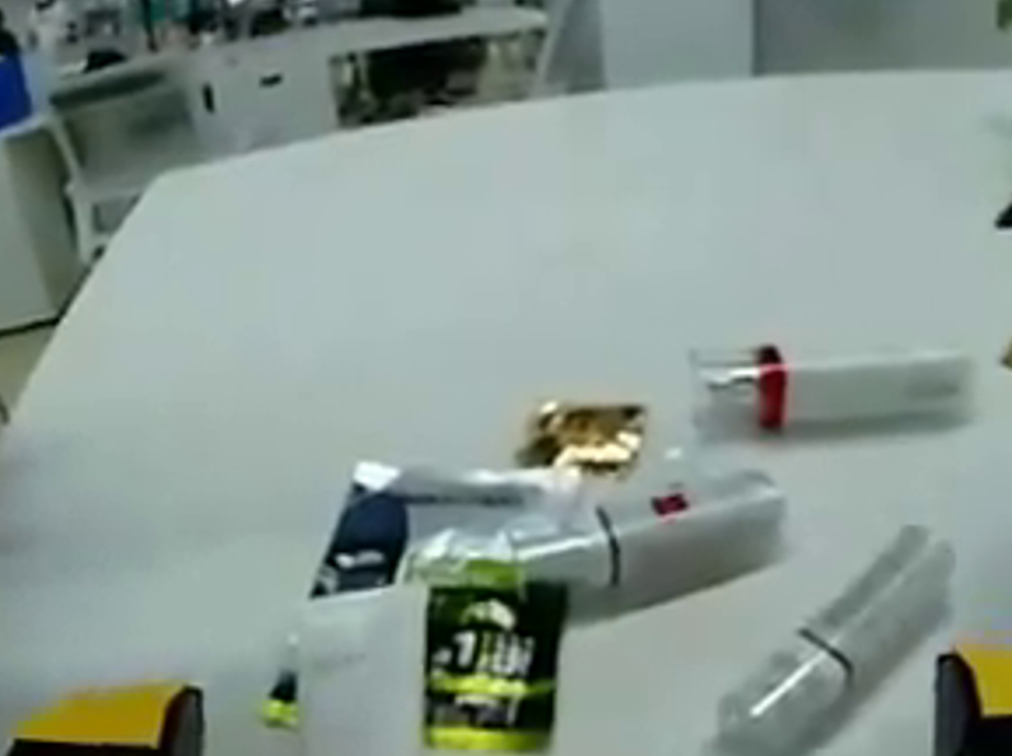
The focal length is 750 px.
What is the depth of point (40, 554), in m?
0.34
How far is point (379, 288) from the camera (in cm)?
59.9
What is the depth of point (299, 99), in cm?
222.9
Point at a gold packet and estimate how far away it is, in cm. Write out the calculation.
Position in the image: (583, 432)
Opposite edges: (527, 439), (642, 439)
Apparent size = 642 - 527 = 115 px
Actual size: about 6.4 cm
Depth = focal length * actual size / apparent size = 750 * 6.4 / 115 = 41.7 cm
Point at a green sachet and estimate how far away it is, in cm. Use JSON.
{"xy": [491, 663], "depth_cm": 27.8}
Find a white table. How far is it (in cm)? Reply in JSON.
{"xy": [467, 239], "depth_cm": 67.9}
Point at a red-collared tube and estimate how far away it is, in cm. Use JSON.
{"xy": [835, 390], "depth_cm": 38.5}
